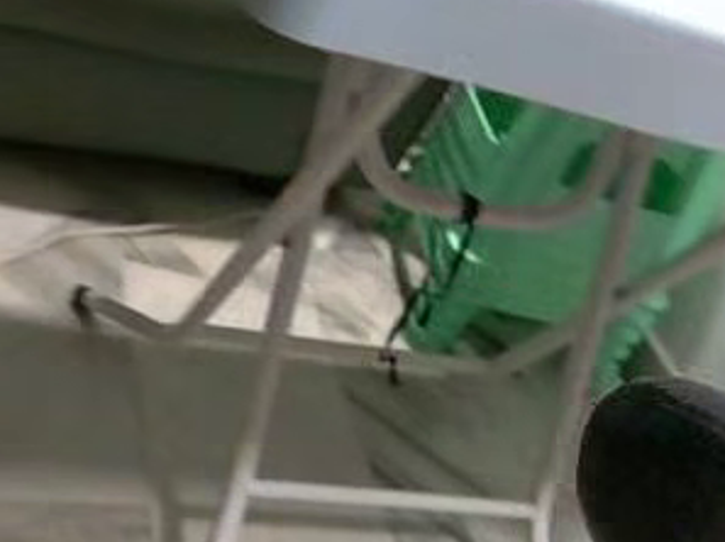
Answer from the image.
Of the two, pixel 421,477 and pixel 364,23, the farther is pixel 421,477.
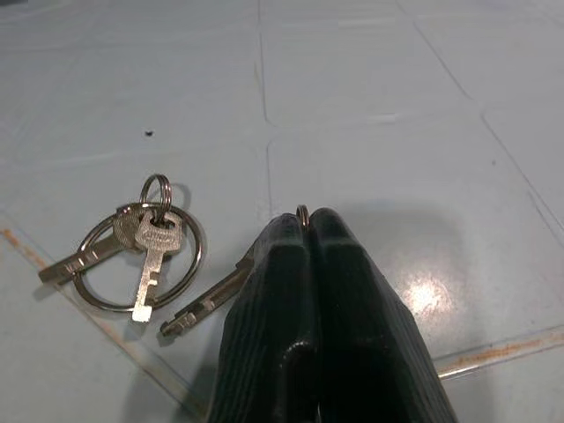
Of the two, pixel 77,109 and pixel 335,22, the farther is pixel 335,22.
